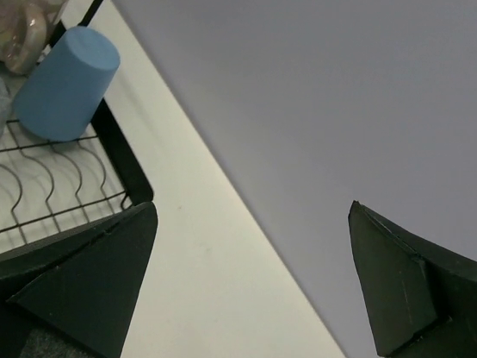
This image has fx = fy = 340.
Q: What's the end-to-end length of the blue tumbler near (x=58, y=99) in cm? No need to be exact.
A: about 14 cm
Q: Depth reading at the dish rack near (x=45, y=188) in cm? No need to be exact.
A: about 40 cm
